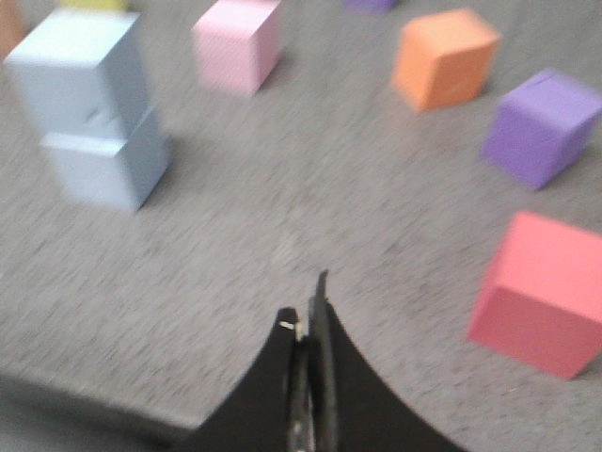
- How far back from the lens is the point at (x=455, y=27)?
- That's 43.5 cm.
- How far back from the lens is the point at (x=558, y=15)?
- That's 58.8 cm.
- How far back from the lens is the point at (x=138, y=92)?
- That's 33.8 cm.
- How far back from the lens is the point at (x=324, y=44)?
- That's 53.8 cm.
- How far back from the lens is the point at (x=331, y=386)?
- That's 7.8 cm.
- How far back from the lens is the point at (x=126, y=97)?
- That's 32.3 cm.
